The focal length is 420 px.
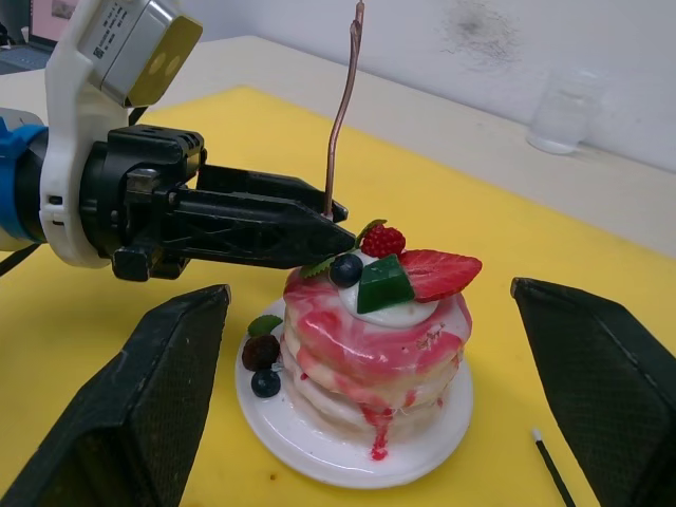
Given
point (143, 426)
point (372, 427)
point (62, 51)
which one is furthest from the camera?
point (372, 427)

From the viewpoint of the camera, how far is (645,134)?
1.803 feet

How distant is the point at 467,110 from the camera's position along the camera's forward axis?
642 mm

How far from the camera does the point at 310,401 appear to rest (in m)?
0.188

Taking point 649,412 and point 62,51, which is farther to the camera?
point 62,51

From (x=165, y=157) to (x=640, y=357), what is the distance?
0.159 metres

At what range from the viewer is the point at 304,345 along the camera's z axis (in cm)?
17.5

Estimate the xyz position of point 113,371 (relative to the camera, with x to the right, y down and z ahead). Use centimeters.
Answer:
(-3.5, 1.9, 6.4)

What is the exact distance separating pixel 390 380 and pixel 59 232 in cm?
14.0

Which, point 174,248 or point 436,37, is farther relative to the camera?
point 436,37

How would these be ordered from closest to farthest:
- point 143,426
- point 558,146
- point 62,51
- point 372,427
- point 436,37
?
point 143,426 < point 62,51 < point 372,427 < point 558,146 < point 436,37

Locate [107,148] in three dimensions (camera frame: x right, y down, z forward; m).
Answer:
(-0.091, -0.040, 0.162)

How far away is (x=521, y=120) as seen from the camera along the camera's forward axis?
63.4 cm

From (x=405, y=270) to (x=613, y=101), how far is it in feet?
1.840

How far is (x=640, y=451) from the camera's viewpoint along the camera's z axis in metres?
0.062

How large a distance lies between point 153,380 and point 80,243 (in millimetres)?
127

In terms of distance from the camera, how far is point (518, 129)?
605 mm

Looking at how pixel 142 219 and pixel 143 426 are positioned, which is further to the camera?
pixel 142 219

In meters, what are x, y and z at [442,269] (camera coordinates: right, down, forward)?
(0.044, 0.008, 0.177)

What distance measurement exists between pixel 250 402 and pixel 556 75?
614 mm

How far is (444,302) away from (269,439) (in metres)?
0.099

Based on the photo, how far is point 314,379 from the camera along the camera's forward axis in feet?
0.572

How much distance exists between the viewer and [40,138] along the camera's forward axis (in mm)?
164
